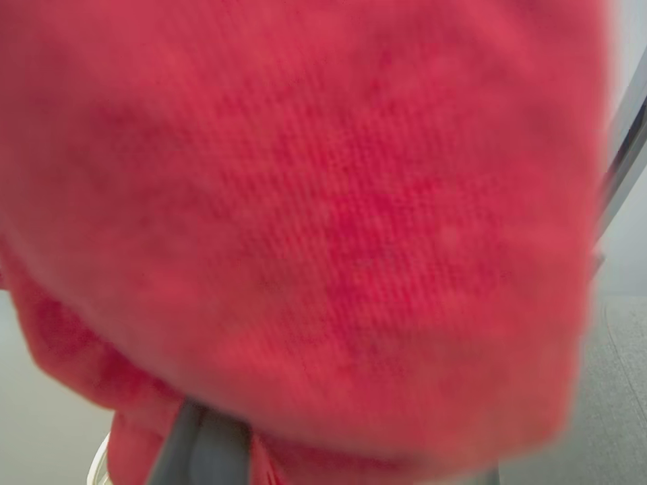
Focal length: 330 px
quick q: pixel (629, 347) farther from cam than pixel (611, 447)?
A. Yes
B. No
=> A. Yes
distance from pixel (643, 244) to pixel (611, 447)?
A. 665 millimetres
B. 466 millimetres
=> B. 466 millimetres
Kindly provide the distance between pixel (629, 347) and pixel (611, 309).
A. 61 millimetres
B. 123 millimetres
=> A. 61 millimetres
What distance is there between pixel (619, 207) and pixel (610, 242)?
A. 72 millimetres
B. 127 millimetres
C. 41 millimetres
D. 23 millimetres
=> A. 72 millimetres
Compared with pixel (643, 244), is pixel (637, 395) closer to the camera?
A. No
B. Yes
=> B. Yes
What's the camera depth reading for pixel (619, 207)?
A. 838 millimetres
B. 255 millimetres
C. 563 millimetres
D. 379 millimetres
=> C. 563 millimetres
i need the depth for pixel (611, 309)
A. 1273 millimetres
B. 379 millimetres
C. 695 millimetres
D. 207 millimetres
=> B. 379 millimetres
